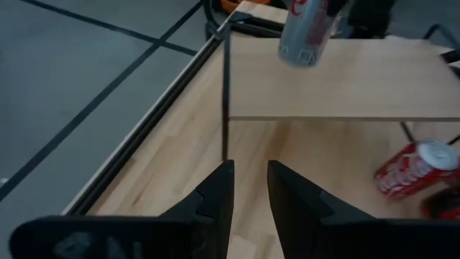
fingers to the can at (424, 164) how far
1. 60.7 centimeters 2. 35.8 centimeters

2

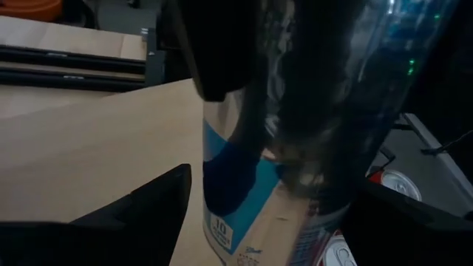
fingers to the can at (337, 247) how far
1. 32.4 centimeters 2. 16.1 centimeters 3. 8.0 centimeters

2

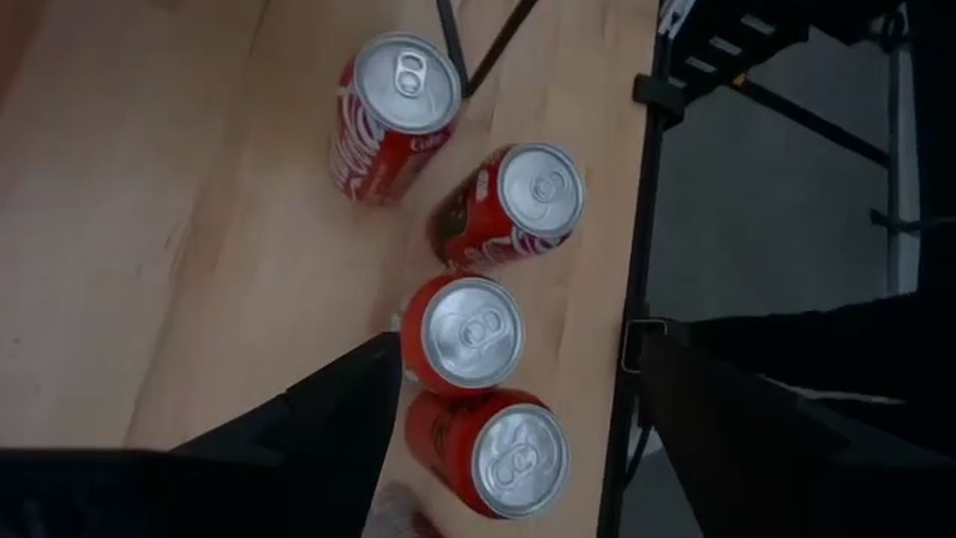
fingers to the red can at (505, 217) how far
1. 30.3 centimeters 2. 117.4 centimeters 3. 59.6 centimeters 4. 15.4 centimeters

4

